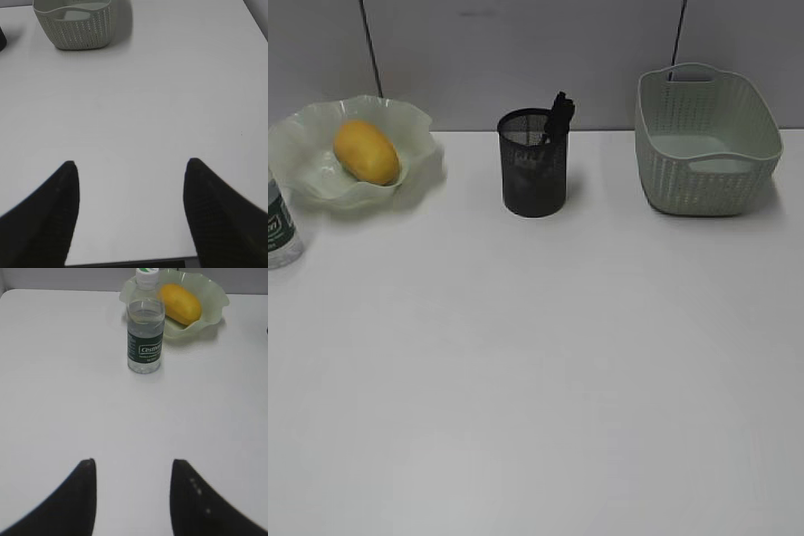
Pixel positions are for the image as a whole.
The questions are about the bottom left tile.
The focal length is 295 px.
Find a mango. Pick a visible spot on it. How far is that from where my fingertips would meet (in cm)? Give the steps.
Where the fingertips would meet: at (132, 479), depth ≈ 12.0 cm
Mango: at (179, 303), depth ≈ 57.9 cm
Forward = object depth - fingertip depth = 57.9 - 12.0 = 45.9 cm
Right of the fingertips ≈ 10.2 cm
Down from the fingertips ≈ -22.2 cm
Straight-line distance = √(forward² + right² + down²) = √(45.9² + 10.2² + (-22.2)²) = 52.0 cm
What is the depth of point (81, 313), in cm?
63.5
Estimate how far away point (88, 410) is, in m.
0.457
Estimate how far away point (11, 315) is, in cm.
62.3
